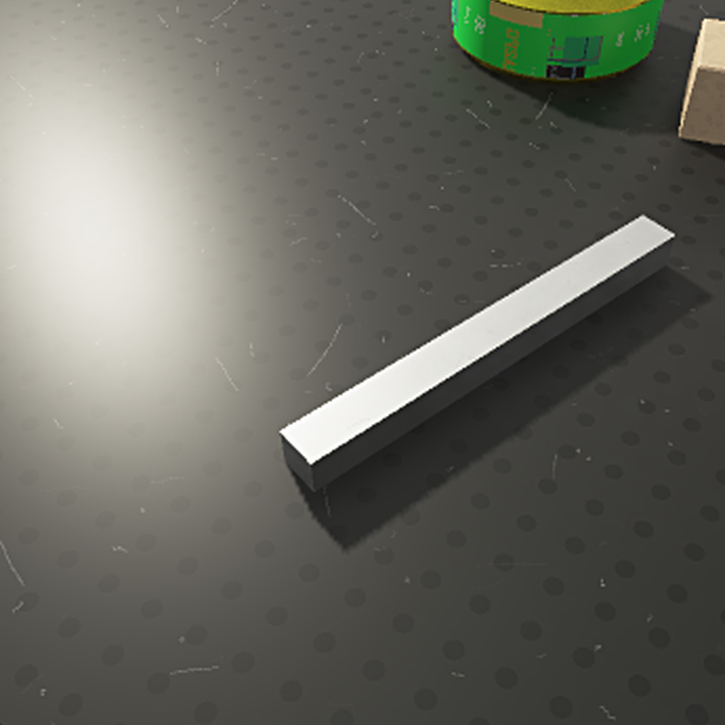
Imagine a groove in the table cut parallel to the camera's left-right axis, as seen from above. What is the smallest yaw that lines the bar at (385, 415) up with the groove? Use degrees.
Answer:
approximately 38°
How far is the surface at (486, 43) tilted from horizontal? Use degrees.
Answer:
approximately 90°
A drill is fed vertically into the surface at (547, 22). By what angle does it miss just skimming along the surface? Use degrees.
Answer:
approximately 2°
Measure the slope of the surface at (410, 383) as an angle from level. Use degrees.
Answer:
approximately 1°
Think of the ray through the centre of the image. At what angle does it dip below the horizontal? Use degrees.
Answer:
approximately 46°
